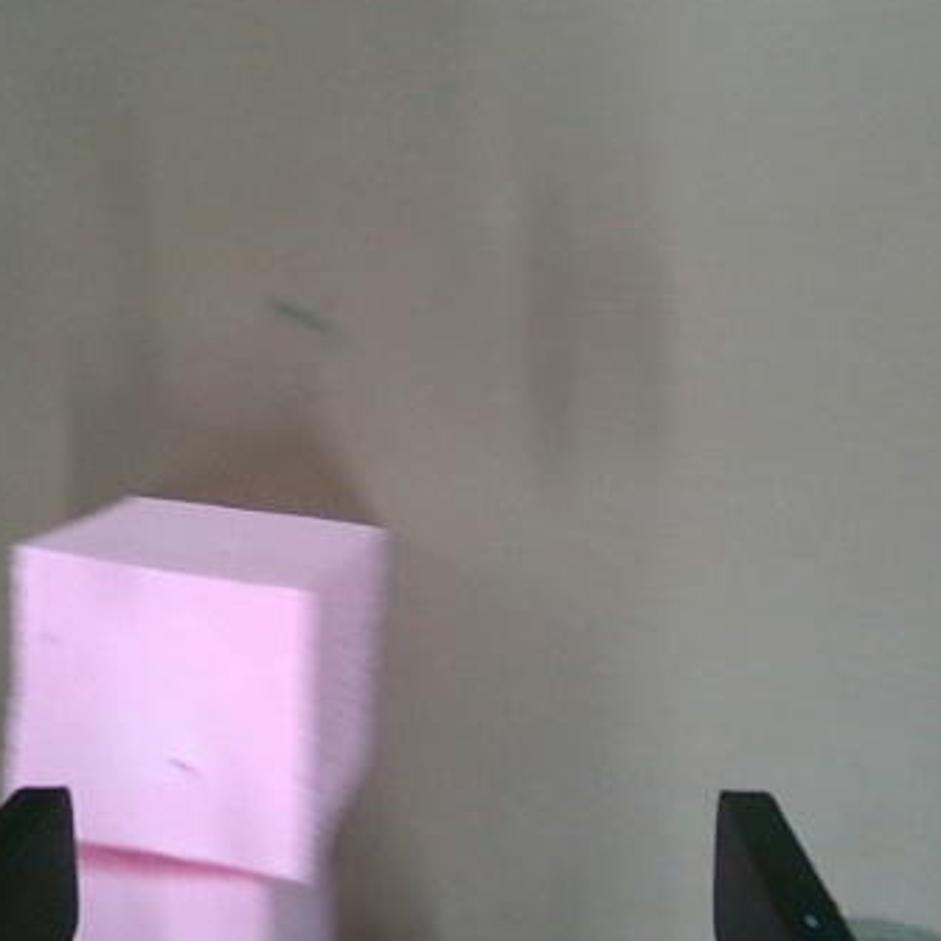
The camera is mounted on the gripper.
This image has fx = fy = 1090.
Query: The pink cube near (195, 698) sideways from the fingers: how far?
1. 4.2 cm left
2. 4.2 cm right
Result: 1.
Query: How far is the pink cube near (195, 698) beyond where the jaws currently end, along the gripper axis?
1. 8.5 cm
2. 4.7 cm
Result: 2.
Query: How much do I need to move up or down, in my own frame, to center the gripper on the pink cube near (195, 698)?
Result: 0.8 cm up.
